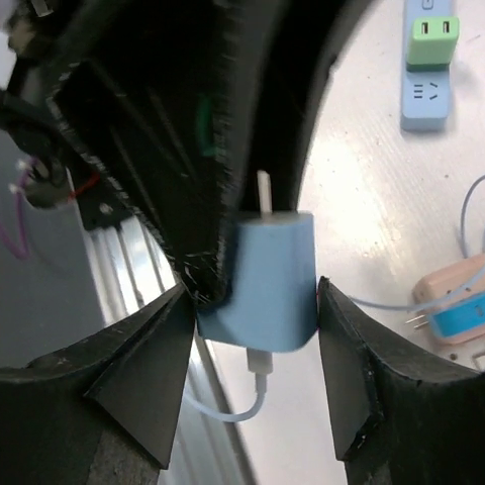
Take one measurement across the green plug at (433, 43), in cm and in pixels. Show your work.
Actual size ≈ 4.1 cm
Edges: (408, 43), (456, 43)
Size in pixels = 456 − 408 = 48 px
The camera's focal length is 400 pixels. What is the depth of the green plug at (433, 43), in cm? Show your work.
Distance from the camera = focal length × actual size ÷ size in pixels = 400 × 4.1 ÷ 48 = 34.2 cm
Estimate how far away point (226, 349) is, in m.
0.395
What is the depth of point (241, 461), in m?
0.365
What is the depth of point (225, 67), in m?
0.097
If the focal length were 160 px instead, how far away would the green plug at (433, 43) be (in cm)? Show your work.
Distance from the camera = focal length × actual size ÷ size in pixels = 160 × 4.1 ÷ 48 = 13.7 cm
